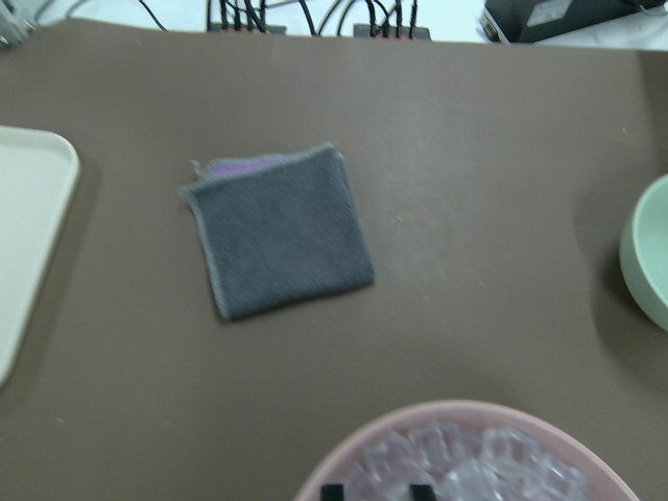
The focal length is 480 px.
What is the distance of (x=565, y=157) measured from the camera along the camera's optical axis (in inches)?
16.56

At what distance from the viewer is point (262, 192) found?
0.393 meters

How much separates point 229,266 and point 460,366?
188 mm

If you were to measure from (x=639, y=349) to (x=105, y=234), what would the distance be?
0.420 metres

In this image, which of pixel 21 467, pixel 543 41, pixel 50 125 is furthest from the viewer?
pixel 543 41

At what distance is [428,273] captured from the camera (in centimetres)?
37.9

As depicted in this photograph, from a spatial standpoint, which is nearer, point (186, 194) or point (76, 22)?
point (186, 194)

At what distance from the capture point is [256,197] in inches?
15.40

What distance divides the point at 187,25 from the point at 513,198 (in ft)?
1.506

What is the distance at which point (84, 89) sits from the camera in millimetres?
439

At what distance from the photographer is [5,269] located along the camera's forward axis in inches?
14.71

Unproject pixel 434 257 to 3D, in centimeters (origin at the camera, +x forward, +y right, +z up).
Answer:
(38.4, 7.9, -0.7)

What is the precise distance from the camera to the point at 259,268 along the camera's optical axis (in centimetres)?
36.7

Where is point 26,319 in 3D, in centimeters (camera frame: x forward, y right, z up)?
(35.8, -23.0, -5.3)

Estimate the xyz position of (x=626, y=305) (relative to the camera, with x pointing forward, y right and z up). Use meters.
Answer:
(0.370, 0.224, -0.043)

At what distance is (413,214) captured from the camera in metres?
0.398

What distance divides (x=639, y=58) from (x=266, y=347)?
17.44 inches

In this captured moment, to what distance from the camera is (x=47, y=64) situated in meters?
0.449

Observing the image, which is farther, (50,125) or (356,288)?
(50,125)

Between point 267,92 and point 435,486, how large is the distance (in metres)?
0.347

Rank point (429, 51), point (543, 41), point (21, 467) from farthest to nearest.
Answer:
point (543, 41) > point (429, 51) > point (21, 467)

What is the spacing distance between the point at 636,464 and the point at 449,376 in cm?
13.7

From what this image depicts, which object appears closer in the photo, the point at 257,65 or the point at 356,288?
the point at 356,288
